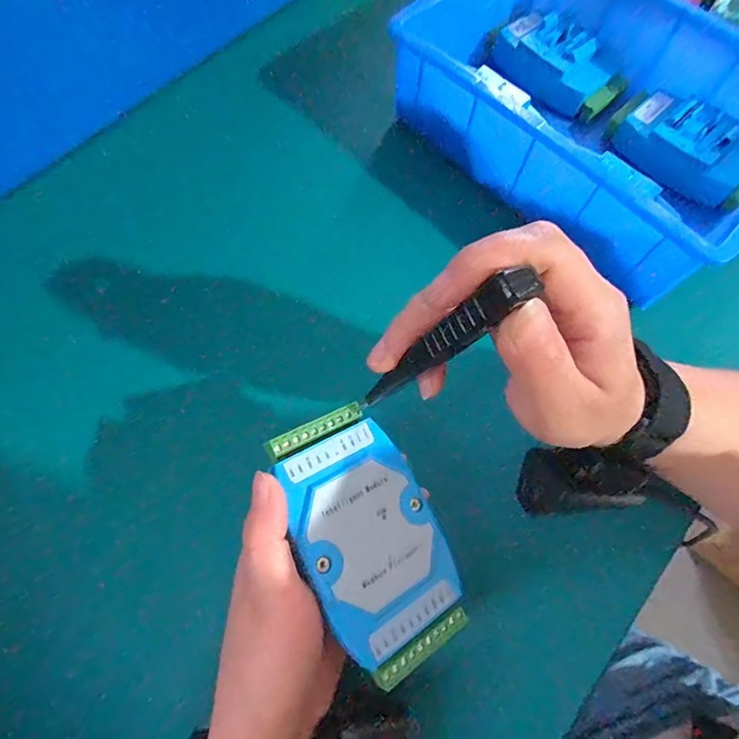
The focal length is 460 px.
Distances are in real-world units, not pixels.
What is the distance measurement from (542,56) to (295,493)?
424mm

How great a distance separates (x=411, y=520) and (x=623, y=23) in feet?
1.467

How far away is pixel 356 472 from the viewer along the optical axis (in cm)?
22.9

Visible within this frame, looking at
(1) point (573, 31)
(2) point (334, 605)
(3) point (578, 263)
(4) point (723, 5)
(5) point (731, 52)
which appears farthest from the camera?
(4) point (723, 5)

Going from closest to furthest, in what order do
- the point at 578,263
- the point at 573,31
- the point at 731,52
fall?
the point at 578,263 < the point at 731,52 < the point at 573,31

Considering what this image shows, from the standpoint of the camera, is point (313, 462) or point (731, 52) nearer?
point (313, 462)

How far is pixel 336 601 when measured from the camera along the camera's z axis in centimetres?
20.7

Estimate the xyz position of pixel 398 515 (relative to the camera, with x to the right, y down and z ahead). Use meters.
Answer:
(0.014, 0.073, 0.229)

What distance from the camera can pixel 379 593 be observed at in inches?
8.49

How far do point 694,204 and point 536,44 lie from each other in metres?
0.196

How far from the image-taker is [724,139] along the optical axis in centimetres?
36.3

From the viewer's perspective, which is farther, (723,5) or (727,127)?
(723,5)

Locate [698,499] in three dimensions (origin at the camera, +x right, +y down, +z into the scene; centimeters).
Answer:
(20.2, 8.0, 28.2)

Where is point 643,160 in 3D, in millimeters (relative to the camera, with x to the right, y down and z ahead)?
(236, -180, 395)

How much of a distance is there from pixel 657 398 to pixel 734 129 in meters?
0.293

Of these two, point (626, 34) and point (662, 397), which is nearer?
point (662, 397)

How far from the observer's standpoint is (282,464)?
21.9 cm

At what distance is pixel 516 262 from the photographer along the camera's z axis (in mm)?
147

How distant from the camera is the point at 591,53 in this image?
1.316ft

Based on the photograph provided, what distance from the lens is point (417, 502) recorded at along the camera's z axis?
0.238m

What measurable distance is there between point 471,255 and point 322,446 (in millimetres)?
123

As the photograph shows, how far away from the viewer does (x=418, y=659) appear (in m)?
0.218

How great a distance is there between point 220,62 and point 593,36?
1.126ft
